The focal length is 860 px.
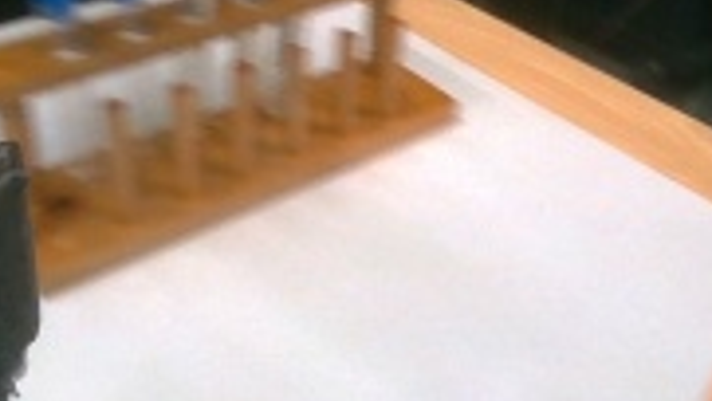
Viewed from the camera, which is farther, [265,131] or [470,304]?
[265,131]

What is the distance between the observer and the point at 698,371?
0.346 meters

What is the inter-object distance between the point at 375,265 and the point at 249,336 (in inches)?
2.68

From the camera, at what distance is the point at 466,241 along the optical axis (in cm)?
40.2

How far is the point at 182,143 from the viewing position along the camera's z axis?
37.4 centimetres

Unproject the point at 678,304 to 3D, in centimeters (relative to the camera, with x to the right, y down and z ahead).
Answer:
(14.0, 4.5, 37.5)

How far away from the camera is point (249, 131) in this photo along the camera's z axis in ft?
1.299

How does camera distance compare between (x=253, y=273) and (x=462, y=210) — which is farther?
(x=462, y=210)

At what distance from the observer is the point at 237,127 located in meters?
0.392

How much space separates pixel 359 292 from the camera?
1.223 feet

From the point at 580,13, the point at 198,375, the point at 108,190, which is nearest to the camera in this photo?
the point at 198,375

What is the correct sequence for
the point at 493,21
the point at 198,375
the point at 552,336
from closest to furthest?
1. the point at 198,375
2. the point at 552,336
3. the point at 493,21

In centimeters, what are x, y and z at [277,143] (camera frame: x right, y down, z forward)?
(-3.9, -2.9, 42.7)

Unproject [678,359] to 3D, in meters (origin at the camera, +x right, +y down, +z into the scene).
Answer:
(0.130, 0.064, 0.350)

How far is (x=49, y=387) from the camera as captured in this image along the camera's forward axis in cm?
32.5

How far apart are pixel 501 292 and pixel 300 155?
0.391ft

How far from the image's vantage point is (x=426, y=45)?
0.553 meters

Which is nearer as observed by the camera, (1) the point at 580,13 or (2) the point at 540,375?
(2) the point at 540,375

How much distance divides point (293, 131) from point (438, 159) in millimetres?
83

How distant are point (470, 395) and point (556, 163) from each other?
0.168 metres

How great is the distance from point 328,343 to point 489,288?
0.255ft

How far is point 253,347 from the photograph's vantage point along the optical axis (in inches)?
13.59

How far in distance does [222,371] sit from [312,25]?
0.970ft
